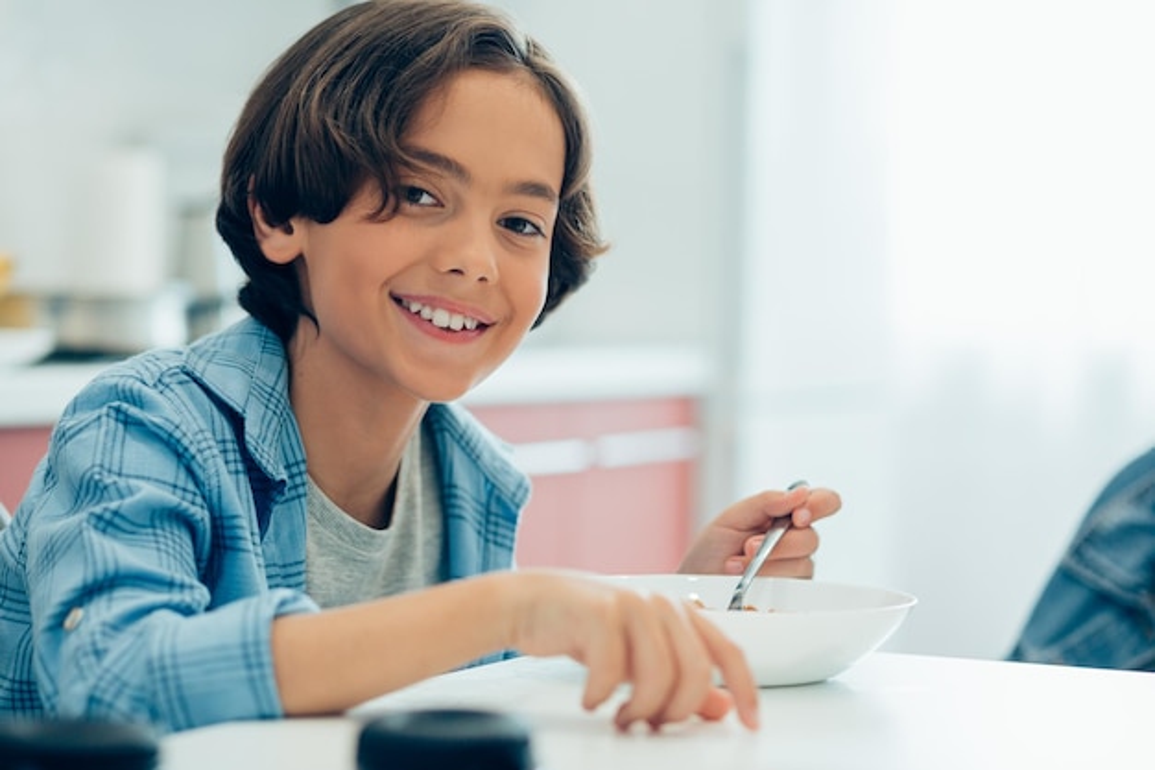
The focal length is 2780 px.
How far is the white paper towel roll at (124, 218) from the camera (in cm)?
290.2
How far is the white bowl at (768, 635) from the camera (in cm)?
141.0
